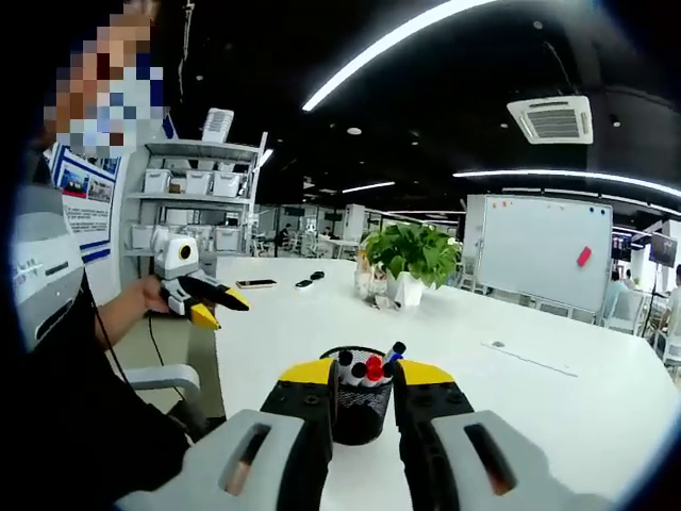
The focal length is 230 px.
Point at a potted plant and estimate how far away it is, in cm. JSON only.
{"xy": [417, 256], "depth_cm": 71.9}
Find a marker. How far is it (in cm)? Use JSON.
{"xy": [358, 372], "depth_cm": 18.5}
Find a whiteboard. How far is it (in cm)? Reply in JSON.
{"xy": [535, 236], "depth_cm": 100.3}
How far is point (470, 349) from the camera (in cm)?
46.2
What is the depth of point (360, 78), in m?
1.90
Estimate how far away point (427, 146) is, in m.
3.28
